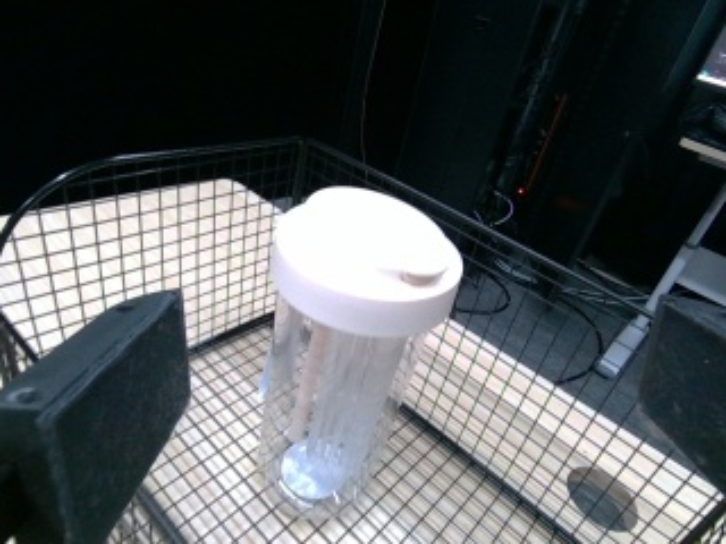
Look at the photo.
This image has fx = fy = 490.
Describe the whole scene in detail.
A clear container with a white lid stands upright in a black wire basket, which rests on a light wood-patterned surface. Two dark gripper fingers reach in from the left and right edges. The background is dark, with cables on the floor, a small red light and part of a light-coloured table leg on the right.
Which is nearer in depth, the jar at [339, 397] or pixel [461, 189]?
The jar at [339, 397].
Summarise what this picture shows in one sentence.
A robot gripper is positioned over a black wire basket holding a clear, white-lidded container.
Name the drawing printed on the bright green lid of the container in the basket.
The lid is white and plain.
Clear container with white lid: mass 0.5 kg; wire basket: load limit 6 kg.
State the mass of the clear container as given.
The clear container's mass is given as 0.5 kg.
